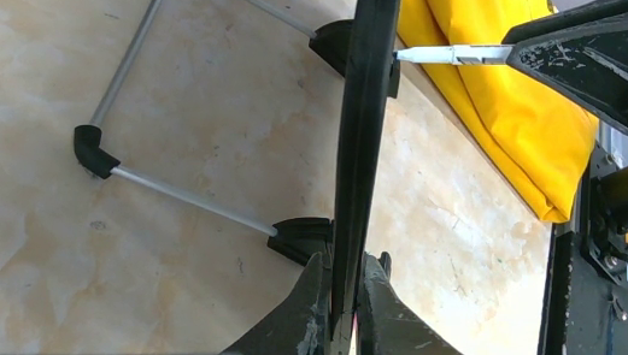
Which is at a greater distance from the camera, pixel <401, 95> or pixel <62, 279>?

Pixel <401, 95>.

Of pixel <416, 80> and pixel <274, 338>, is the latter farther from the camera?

No.

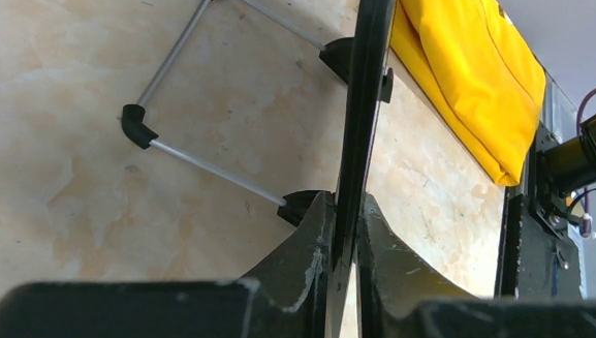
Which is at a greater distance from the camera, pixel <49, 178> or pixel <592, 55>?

Pixel <592, 55>.

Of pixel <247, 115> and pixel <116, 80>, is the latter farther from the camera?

No.

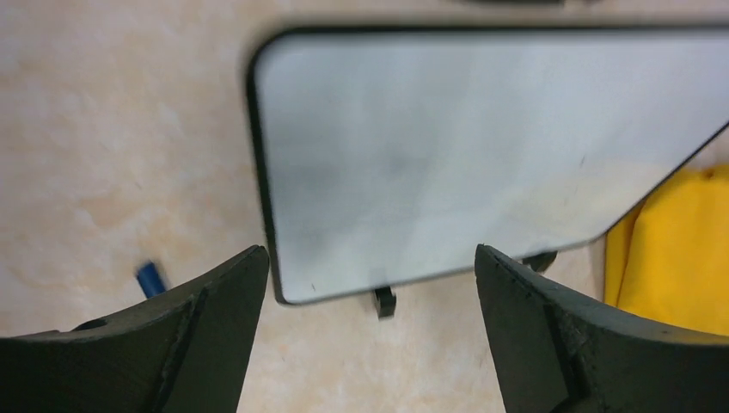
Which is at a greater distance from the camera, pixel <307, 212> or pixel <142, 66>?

Pixel <142, 66>.

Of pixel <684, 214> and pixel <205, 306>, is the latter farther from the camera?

No.

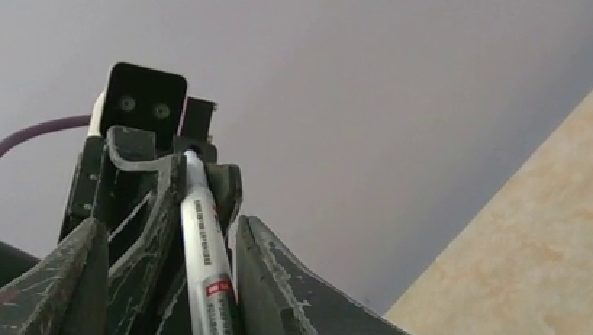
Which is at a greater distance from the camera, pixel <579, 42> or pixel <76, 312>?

Pixel <579, 42>.

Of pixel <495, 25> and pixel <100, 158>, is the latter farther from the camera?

No.

